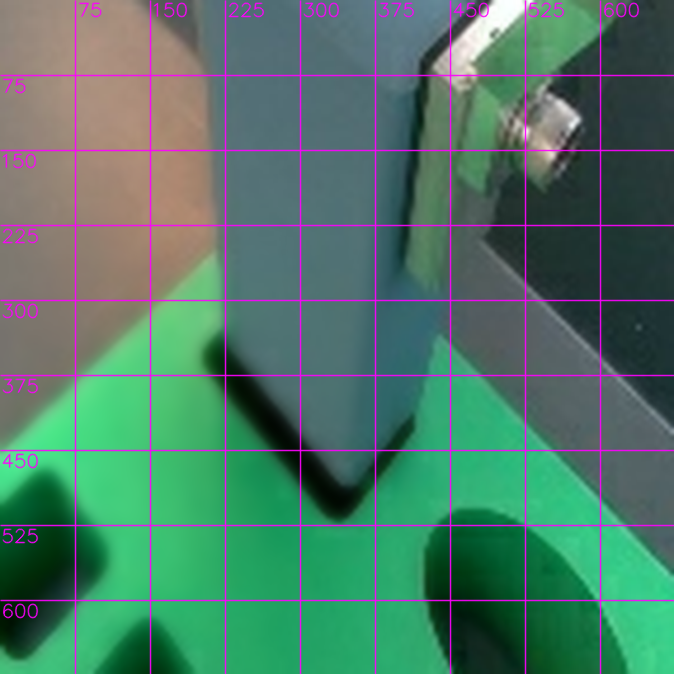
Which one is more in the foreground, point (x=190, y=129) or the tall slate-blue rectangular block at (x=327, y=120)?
The tall slate-blue rectangular block at (x=327, y=120).
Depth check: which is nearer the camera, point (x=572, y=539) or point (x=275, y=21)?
Point (x=275, y=21).
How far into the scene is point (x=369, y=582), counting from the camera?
7.1 in.
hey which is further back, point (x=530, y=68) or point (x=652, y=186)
Point (x=652, y=186).
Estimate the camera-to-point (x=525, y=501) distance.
7.8 in.
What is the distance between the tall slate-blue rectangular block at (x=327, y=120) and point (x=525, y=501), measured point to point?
4.3 in.
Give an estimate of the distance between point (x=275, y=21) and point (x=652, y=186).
7.0 in.
